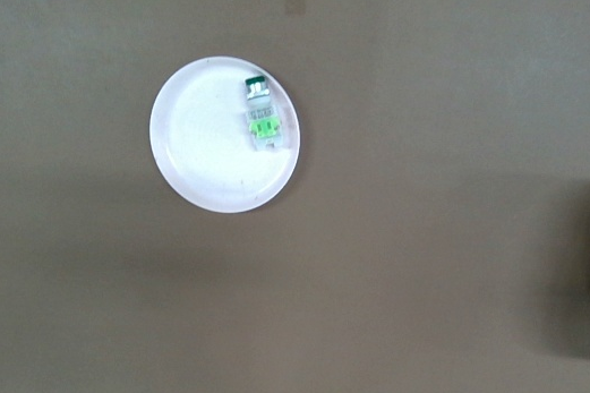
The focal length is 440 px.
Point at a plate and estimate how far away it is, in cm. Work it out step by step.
Location: (204, 139)
Endpoints: (225, 57), (225, 212)
Apparent span = 212 − 57 = 155 px
True span ≈ 18.5 cm
Depth = focal length × true span ÷ apparent span = 440 × 18.5 ÷ 155 = 52.5 cm
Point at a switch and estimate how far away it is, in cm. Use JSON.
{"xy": [262, 116], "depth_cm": 51.2}
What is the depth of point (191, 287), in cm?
61.8
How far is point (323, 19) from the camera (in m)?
0.505
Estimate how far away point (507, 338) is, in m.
0.625
